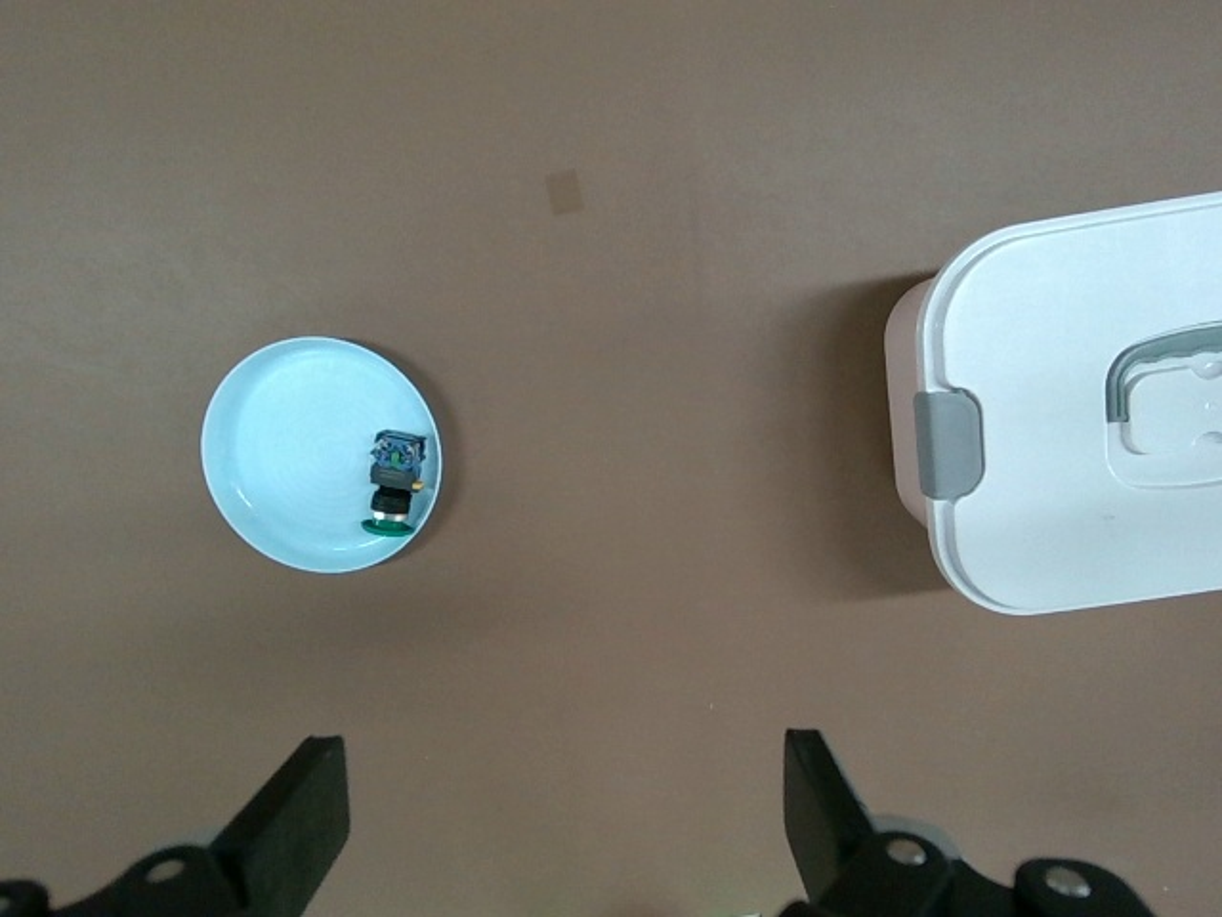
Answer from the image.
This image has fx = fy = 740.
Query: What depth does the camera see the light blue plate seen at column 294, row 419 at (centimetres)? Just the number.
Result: 58.3
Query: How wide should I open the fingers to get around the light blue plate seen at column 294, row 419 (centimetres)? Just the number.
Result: 18.4
